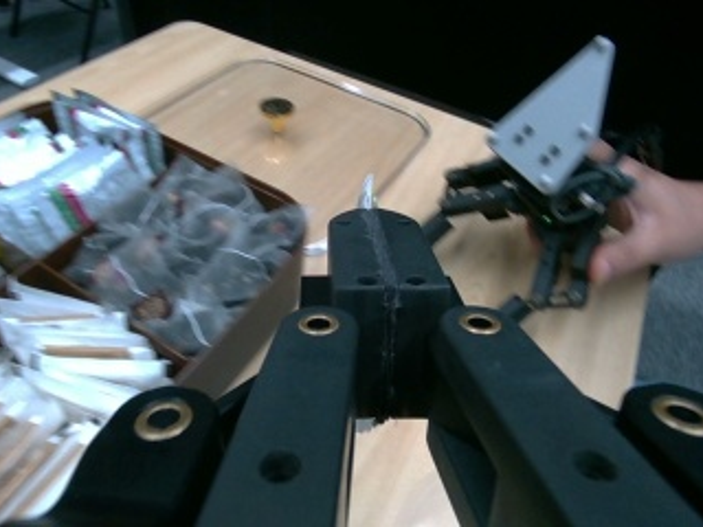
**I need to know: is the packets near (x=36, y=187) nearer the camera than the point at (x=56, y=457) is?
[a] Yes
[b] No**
b

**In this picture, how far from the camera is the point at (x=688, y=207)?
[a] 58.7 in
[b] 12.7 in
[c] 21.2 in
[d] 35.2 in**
b

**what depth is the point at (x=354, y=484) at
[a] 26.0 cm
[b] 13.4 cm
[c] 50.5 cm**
a

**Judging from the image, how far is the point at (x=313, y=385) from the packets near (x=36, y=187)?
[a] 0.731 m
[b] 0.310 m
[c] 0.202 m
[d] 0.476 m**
b

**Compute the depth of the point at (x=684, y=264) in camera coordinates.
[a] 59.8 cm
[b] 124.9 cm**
b

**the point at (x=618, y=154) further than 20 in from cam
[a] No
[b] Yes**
a

